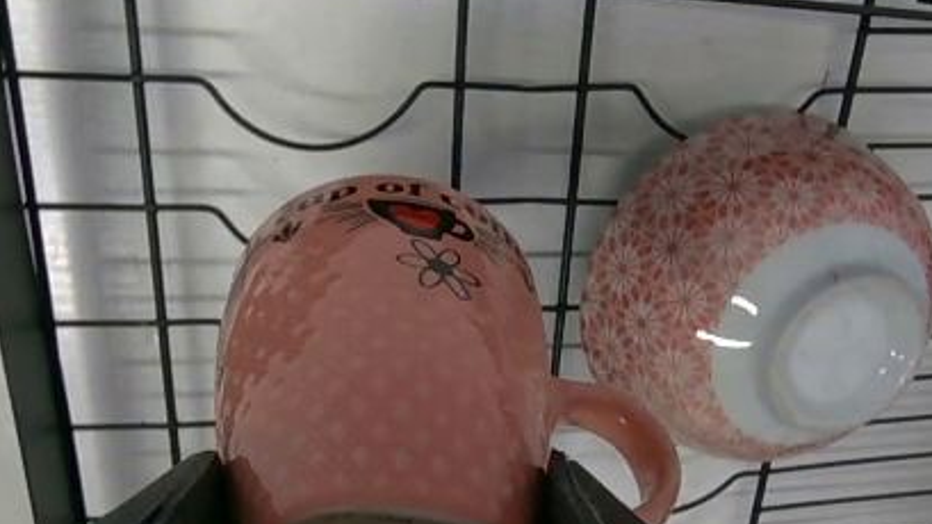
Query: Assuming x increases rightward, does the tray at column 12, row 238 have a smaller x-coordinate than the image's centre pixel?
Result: yes
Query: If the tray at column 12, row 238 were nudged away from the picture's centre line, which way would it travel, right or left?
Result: left
